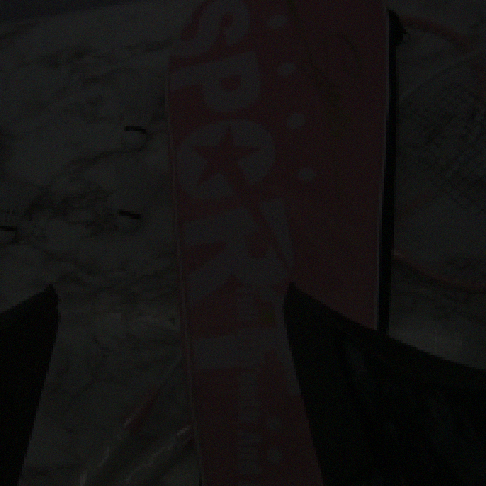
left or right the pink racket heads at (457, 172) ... right
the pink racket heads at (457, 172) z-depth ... 364 millimeters
